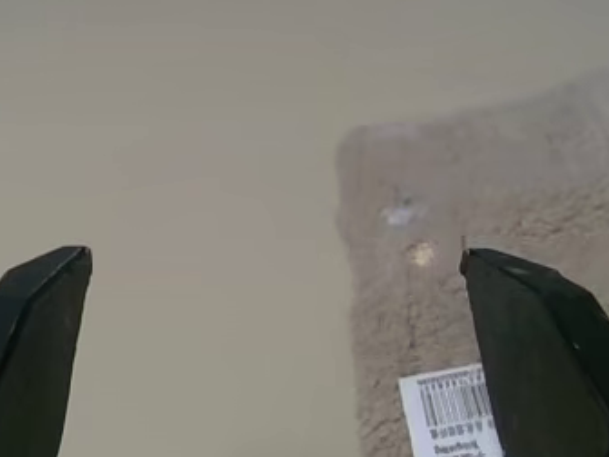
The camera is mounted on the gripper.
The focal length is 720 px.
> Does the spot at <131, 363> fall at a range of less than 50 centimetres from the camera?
Yes.
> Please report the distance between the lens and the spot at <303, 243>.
The distance between the lens and the spot at <303, 243> is 35.0 centimetres.
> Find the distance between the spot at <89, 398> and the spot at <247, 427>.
The Euclidean distance from the spot at <89, 398> to the spot at <247, 427> measures 6.3 centimetres.
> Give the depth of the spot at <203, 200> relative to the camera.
The image puts the spot at <203, 200> at a depth of 39.8 centimetres.
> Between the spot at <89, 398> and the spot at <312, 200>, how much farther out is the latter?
The range offset of the spot at <312, 200> beyond the spot at <89, 398> is 12.1 centimetres.
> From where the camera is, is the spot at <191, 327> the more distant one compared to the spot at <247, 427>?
Yes.
